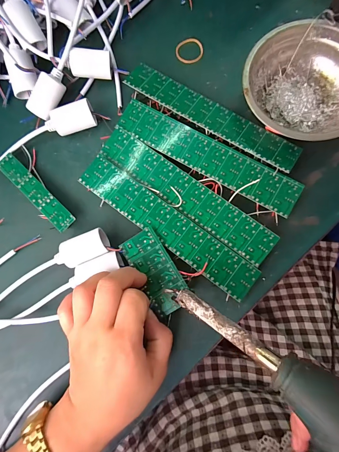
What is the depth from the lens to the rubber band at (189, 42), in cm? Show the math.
Edges: (175, 51), (203, 51)
Physical size across the view ~ 3.4 cm
Size in pixels = 203 - 175 = 28 px
Focal length ~ 260 px
Depth = focal length * physical size / size in pixels = 260 * 3.4 / 28 = 31.6 cm
